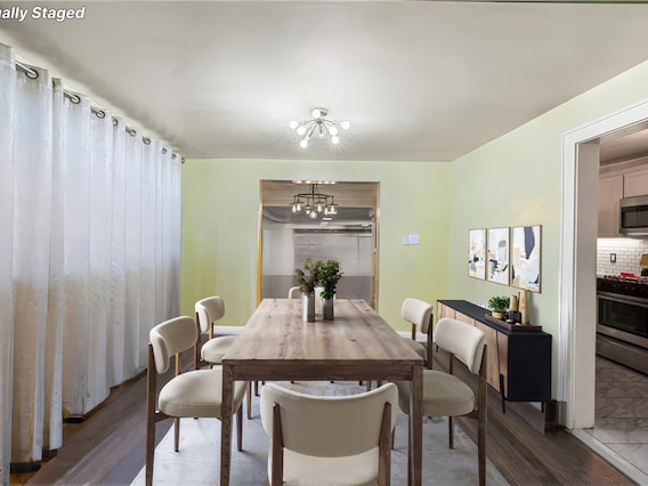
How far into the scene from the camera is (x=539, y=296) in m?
2.79

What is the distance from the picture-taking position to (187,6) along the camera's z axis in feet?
5.04

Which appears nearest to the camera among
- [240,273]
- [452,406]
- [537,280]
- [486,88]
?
[452,406]

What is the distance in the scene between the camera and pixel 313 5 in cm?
153

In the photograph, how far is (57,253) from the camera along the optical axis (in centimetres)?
219

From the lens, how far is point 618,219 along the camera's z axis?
4.07 metres

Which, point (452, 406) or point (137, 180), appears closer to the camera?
point (452, 406)

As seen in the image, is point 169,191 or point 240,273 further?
point 240,273

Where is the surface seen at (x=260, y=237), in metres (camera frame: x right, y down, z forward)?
(-0.87, -0.07, 4.68)

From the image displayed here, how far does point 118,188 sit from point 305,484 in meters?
2.73

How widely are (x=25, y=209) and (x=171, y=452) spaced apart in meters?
1.72

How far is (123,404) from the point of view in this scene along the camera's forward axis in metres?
2.77

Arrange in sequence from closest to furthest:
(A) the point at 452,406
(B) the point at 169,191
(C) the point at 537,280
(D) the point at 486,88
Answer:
1. (A) the point at 452,406
2. (D) the point at 486,88
3. (C) the point at 537,280
4. (B) the point at 169,191

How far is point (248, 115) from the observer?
2889 mm

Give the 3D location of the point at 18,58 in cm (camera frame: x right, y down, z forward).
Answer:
(-183, -111, 202)

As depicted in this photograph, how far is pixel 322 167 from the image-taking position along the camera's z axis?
4617 mm

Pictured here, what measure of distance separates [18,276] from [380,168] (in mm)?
3948

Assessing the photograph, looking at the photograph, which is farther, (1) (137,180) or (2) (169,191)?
(2) (169,191)

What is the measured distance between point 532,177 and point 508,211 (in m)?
0.43

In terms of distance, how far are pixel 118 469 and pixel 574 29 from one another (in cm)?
339

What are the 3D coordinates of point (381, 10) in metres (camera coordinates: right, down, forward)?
(0.26, -1.05, 1.55)

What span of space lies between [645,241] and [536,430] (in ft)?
10.0

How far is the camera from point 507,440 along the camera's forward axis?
2.36 metres
